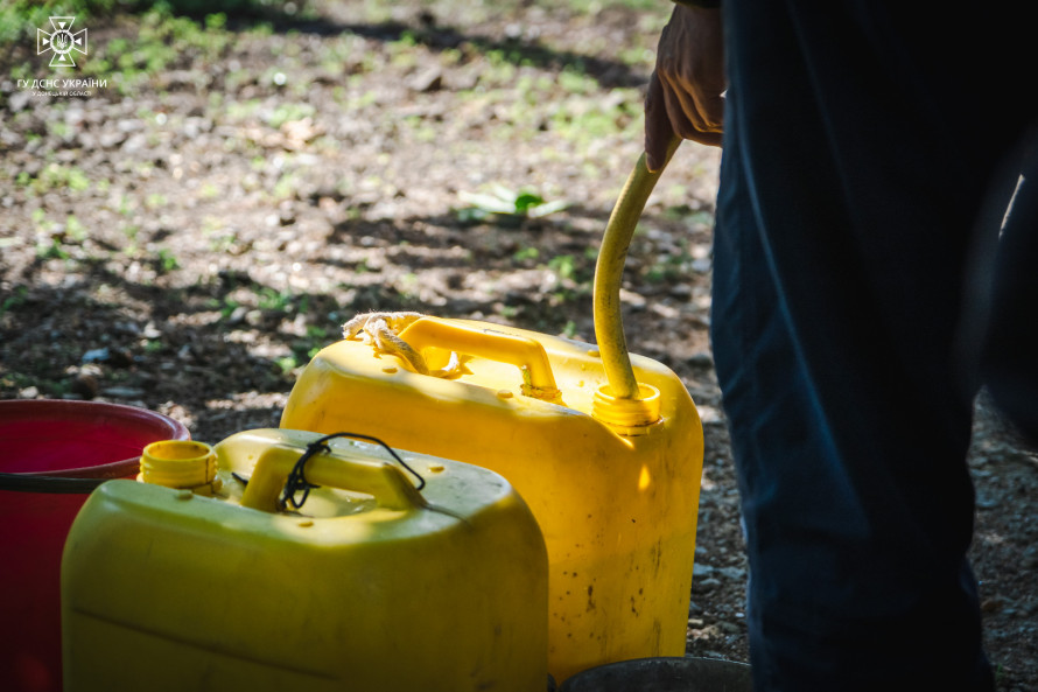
To pick up the white rope tie, how wide is it across?
About 1.4 inches
which one closer to camera, the black cord loop or the yellow hose at (615, 275)?
The black cord loop
Q: distance between the black cord loop at (316, 448) and the yellow hose at (615, 275)?
About 11.1 inches
If I'm looking through this camera, how far away is the large yellow jerry can at (303, 573)?
About 36.2 inches
